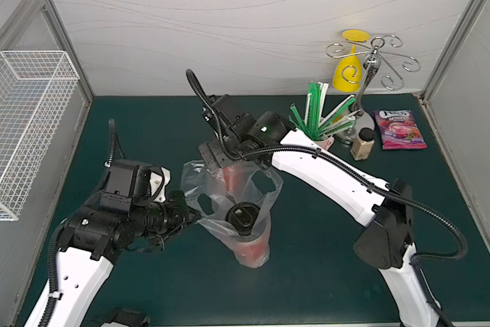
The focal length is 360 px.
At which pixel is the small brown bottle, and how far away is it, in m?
(362, 145), 1.020 m
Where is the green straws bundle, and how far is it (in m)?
(316, 128), 1.032 m
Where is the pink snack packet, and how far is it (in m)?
(398, 130), 1.119 m
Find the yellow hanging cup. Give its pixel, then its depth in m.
(351, 64), 1.046 m
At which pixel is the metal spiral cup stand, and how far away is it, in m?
(359, 119), 1.106 m
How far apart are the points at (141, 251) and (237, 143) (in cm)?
23.9
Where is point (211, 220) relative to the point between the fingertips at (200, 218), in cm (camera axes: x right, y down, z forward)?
2.2, 0.1, -1.2
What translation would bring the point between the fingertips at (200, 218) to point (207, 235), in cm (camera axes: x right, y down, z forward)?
1.5, 3.0, -1.5
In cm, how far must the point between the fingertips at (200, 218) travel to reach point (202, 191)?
6.9
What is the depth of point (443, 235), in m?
0.48
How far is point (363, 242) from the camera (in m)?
0.54
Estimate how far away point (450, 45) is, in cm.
110.8
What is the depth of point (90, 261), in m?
0.46
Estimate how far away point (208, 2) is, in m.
0.98
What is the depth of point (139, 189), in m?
0.57
